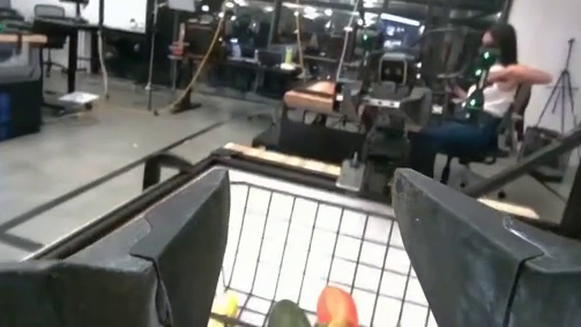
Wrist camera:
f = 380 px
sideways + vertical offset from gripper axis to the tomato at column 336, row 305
5 cm right, then 26 cm down

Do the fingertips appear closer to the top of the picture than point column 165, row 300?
yes

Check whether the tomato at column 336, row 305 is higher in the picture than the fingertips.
no

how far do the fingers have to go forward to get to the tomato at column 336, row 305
21 cm

